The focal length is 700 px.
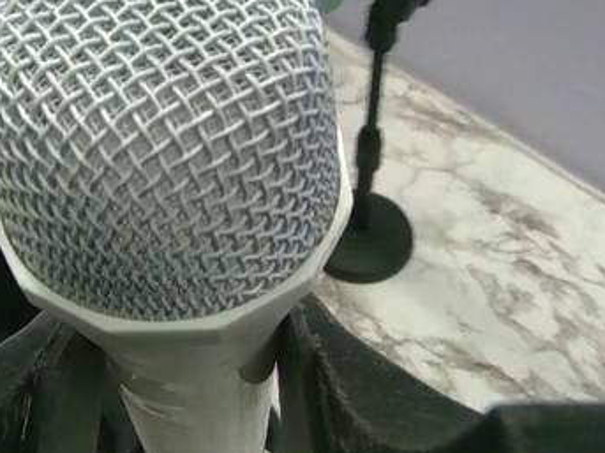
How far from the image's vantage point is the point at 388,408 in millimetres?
81

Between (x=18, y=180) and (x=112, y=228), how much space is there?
0.01 metres

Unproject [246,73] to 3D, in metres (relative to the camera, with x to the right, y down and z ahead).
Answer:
(-0.006, -0.016, 0.074)

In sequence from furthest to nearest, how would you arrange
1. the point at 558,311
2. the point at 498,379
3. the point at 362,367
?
the point at 558,311, the point at 498,379, the point at 362,367

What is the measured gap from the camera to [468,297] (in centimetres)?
67.4

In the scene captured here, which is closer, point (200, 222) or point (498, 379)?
point (200, 222)

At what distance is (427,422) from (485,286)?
62.7cm

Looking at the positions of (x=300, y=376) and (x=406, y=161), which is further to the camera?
(x=406, y=161)

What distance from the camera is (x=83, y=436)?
0.369ft

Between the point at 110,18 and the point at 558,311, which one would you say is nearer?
the point at 110,18

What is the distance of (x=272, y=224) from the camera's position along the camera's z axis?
8.2cm

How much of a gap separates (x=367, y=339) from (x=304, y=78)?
22.75 inches

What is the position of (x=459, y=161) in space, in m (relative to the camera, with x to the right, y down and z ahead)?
(0.170, -0.072, 0.782)

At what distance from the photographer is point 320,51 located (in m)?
0.08

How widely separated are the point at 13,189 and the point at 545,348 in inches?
24.68

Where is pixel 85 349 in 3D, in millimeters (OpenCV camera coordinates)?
(-36, 21, 114)

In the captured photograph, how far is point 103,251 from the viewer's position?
77 millimetres

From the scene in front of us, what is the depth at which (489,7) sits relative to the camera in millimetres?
738

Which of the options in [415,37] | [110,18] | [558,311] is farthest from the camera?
[415,37]

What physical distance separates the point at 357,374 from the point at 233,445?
0.06 m

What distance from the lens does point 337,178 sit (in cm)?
9.3

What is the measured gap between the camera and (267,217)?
0.08 meters

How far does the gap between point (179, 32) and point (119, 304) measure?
33 millimetres
